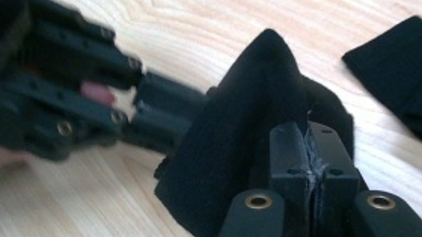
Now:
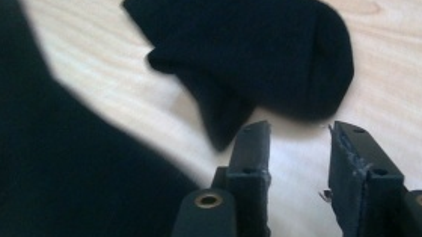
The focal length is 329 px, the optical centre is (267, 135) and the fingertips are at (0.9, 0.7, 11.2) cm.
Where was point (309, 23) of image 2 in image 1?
out of view
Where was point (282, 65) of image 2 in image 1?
out of view
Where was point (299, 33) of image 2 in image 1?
out of view
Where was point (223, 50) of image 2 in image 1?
out of view
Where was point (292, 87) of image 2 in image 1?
out of view
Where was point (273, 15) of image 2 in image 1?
out of view
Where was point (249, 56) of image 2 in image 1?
out of view
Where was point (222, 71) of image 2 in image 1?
out of view
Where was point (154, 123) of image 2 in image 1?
[395, 171]
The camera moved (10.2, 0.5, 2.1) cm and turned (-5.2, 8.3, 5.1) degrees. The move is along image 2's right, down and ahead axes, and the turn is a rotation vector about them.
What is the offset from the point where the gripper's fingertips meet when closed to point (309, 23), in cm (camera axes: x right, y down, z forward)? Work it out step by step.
Match in image 1: out of view, so can't triangulate
Estimated depth ≈ 18.0 cm
Right of the camera = (x − centre x) × depth ÷ focal length = (309 − 267) × 18.0 ÷ 329 = 2.3 cm
Down from the camera = (y − centre y) × depth ÷ focal length = (23 − 135) × 18.0 ÷ 329 = -6.1 cm
From the fingertips = (right, down, depth) − fingertips = (2.3, -6.1, 18.0) − (0.9, 0.7, 11.2) = (1.4, -6.8, 6.8) cm
Would the fingertips close on that exact spot? no
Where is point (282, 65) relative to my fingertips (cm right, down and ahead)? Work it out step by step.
Match in image 1: out of view, so can't triangulate
Estimated depth ≈ 16.8 cm
Right of the camera = (x − centre x) × depth ÷ focal length = (282 − 267) × 16.8 ÷ 329 = 0.8 cm
Down from the camera = (y − centre y) × depth ÷ focal length = (65 − 135) × 16.8 ÷ 329 = -3.6 cm
From the fingertips = (right, down, depth) − fingertips = (0.8, -3.6, 16.8) − (0.9, 0.7, 11.2) = (-0.1, -4.3, 5.6) cm
Would the fingertips close on that exact spot? no
